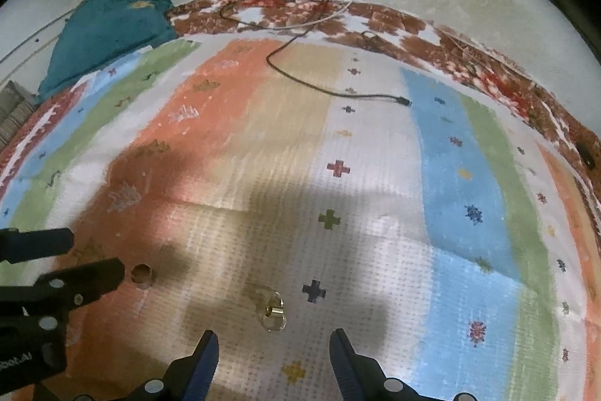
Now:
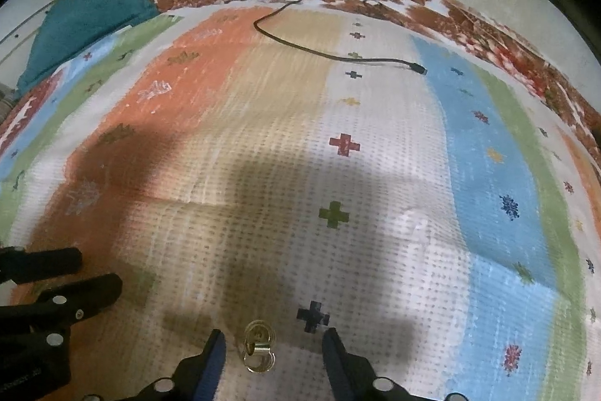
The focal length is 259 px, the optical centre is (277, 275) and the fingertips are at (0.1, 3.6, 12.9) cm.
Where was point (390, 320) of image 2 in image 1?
[371, 294]
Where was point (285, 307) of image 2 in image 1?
[293, 284]
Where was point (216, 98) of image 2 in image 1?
[237, 126]
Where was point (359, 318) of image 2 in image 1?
[347, 292]
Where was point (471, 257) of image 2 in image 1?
[433, 249]
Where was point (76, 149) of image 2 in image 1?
[116, 158]
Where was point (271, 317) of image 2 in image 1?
[283, 291]
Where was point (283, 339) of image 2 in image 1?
[292, 307]
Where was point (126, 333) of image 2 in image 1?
[166, 304]
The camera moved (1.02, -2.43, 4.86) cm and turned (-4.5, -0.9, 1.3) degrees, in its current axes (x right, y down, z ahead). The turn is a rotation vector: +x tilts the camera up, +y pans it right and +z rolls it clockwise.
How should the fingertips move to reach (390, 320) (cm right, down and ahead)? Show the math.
In image 1: (371, 294)
Lens distortion: small
Without the rotation = (371, 294) rotated by (4.5, 0.9, -1.3) degrees = (376, 271)
Disparity in y = 271 - 320 = -49 px
Pixels from centre = 271 - 275 = -4 px
Depth = (focal length * move down - pixels from centre * move ahead) / disparity = (259 * (-2.43) - (-4) * 4.86) / (-49) = (-629.37 - (-19.44)) / (-49) = -609.93 / (-49) = 12.4 cm
Right of the camera ≈ 5.8 cm
Down from the camera ≈ 2.3 cm
From the fingertips = (right, down, depth) - fingertips = (5.8, 2.3, 12.4) - (0.1, 3.6, 12.9) = (5.7, -1.3, -0.5) cm
Would the fingertips close on that exact spot? no
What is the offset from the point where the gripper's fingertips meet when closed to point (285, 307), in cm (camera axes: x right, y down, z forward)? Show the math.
In image 1: (293, 284)
Lens distortion: small
Without the rotation = (293, 284) rotated by (4.5, 0.9, -1.3) degrees = (297, 263)
Disparity in y = 263 - 307 = -44 px
Pixels from centre = 263 - 275 = -12 px
Depth = (focal length * move down - pixels from centre * move ahead) / disparity = (259 * (-2.43) - (-12) * 4.86) / (-44) = (-629.37 - (-58.32)) / (-44) = -571.05 / (-44) = 13.0 cm
Right of the camera = (x - centre x) * depth / focal length = (285 - 277) * 13.0 / 259 = 0.4 cm
Down from the camera = (y - centre y) * depth / focal length = (307 - 275) * 13.0 / 259 = 1.6 cm
From the fingertips = (right, down, depth) - fingertips = (0.4, 1.6, 13.0) - (0.1, 3.6, 12.9) = (0.3, -2.0, 0.1) cm
Would the fingertips close on that exact spot? no
